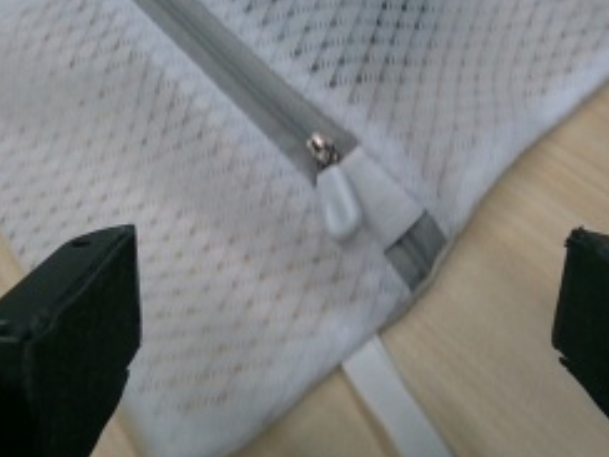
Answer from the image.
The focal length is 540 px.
What's the camera's distance to the spot at pixel <343, 408>? Roughly is fine.
13 cm
Compare the spot at pixel <123, 93> with the spot at pixel <423, 453>: which one is closer to the camera?
the spot at pixel <423, 453>
Compute the depth of the spot at pixel <68, 226> in camera coordinates. Roughly is fine.
16 cm
quick q: the spot at pixel <505, 420> farther from cam than the spot at pixel <358, 136>? Answer yes or no.
no
In three-dimensional space, how far apart are the spot at pixel <146, 265> and the spot at pixel <505, 420>? Roughly is fine.
10 cm
I want to know how far the spot at pixel <146, 265> is from the camera. Roughly is fine.
15 cm
